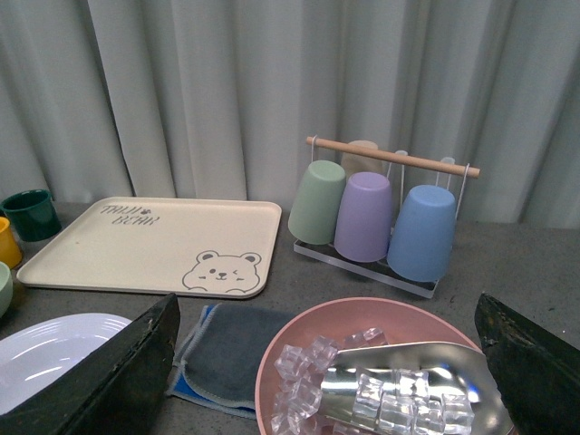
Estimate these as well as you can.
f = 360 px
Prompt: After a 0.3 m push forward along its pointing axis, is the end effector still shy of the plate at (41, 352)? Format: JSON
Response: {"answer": false}

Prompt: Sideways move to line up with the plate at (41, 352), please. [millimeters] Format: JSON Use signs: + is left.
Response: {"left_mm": 292}

